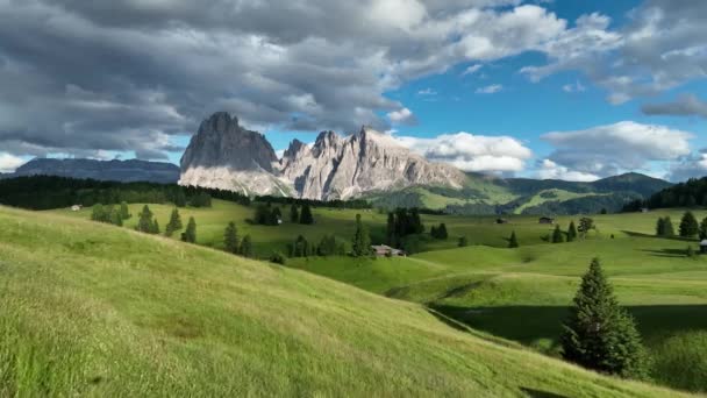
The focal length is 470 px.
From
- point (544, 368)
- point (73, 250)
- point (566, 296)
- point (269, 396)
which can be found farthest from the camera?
point (566, 296)

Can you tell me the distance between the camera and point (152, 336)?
1286 cm

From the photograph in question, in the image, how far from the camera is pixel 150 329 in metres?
14.7

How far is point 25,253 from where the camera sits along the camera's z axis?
2303cm

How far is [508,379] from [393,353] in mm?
5497

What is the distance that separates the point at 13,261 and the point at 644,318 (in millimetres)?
61141

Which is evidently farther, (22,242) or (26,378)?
(22,242)

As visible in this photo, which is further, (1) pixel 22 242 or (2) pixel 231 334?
(1) pixel 22 242

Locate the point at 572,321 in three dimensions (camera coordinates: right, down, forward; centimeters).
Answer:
(2142, 1199, 4628)

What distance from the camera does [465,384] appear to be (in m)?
17.1

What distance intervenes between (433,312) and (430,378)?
49360 millimetres

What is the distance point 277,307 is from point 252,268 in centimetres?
1882

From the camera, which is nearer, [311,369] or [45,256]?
[311,369]

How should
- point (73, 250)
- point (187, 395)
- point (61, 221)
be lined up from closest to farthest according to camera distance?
point (187, 395) → point (73, 250) → point (61, 221)

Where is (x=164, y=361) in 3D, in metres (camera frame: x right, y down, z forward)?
(-4.03, 3.46, 10.09)

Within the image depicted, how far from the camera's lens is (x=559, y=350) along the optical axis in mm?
50062

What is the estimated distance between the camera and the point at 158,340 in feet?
42.2

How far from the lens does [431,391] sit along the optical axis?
14648 millimetres

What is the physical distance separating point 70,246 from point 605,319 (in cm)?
4422

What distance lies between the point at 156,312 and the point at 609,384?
22.7m

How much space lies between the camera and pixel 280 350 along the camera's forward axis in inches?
607

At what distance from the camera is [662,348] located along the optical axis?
47.9 metres

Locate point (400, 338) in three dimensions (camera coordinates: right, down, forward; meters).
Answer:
(2.29, 6.75, 23.02)
